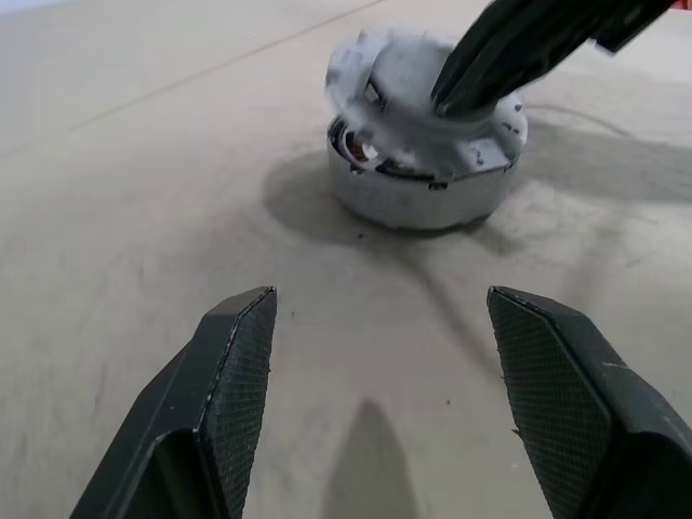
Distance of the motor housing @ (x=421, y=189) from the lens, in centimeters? 17.3 cm
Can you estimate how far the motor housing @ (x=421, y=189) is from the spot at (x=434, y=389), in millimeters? 79 mm
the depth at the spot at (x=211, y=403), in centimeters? 6.2 cm
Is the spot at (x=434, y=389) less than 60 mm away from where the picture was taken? no
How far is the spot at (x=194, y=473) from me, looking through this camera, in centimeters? 6.0 cm
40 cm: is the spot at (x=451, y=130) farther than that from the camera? no
